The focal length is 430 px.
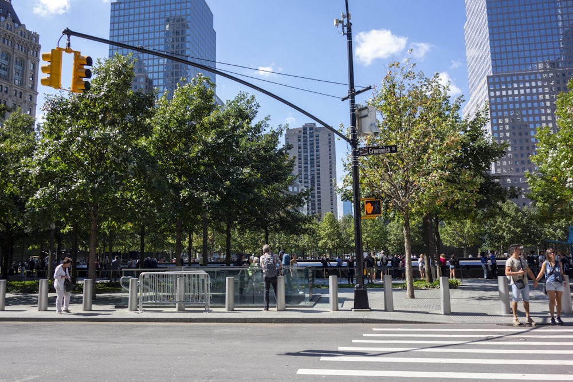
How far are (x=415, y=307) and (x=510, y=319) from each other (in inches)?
119

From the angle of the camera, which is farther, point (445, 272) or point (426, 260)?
point (445, 272)

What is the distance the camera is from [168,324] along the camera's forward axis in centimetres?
1180

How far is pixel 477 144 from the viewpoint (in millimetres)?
22203

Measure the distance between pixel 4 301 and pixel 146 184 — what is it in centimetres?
641

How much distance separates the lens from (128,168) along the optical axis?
16484 mm

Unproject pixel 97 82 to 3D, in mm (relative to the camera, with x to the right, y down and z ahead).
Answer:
(-7836, -4495, 17859)

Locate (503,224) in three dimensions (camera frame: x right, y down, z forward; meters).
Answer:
(32.85, 5.03, 65.19)

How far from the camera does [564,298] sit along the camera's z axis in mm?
12094

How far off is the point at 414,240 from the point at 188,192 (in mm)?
52847

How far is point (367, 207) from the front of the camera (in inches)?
550

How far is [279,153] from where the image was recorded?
32.3 meters

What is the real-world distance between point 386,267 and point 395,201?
1426cm

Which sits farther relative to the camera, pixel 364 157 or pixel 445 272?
pixel 445 272

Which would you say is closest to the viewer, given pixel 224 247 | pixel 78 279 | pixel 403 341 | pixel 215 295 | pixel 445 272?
pixel 403 341

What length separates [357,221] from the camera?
1276cm

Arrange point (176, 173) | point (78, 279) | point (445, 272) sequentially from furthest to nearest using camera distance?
point (78, 279) > point (445, 272) > point (176, 173)

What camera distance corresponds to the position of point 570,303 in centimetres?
1206

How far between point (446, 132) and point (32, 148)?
735 inches

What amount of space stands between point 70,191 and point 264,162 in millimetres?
15948

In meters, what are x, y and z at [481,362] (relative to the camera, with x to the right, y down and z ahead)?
(3.06, 2.71, 6.78)

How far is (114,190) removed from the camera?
1598 centimetres
